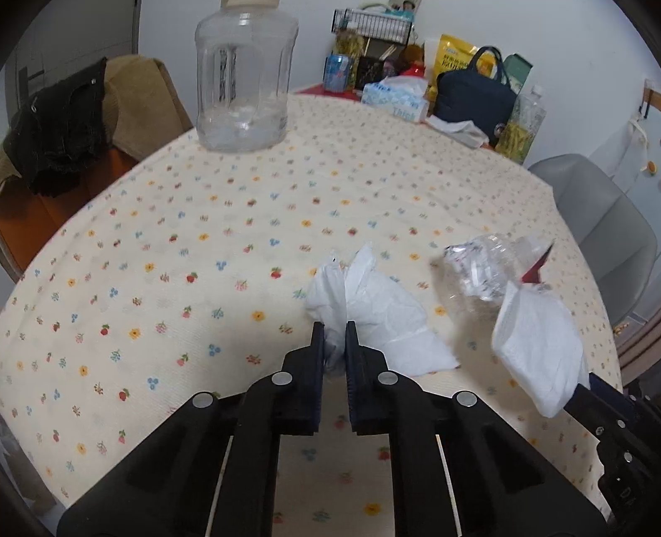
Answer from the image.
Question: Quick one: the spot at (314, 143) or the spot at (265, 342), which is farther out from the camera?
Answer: the spot at (314, 143)

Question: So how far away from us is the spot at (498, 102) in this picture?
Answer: about 45.1 centimetres

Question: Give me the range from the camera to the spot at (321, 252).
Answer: about 18.4 centimetres

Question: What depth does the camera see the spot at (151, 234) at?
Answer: about 16.8 centimetres

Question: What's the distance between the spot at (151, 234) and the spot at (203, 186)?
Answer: about 7.5 centimetres

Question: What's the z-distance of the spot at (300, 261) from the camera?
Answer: about 17.5 centimetres

